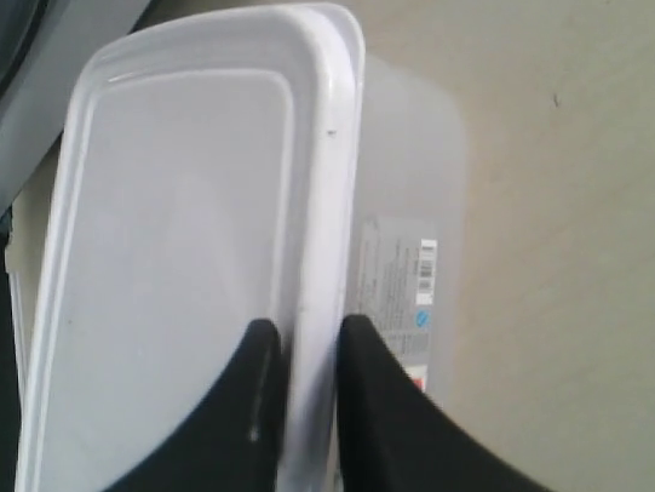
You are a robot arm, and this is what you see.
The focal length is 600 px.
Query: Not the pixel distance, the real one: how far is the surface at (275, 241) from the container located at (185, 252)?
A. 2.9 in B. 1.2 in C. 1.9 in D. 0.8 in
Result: B.
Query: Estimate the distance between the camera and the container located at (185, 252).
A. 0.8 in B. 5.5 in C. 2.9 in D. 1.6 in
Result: B.
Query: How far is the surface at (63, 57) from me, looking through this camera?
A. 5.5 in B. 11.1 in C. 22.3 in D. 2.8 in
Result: B.
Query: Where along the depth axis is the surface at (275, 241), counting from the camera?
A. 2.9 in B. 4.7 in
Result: B.
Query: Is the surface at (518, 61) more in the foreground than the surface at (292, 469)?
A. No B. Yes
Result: A.
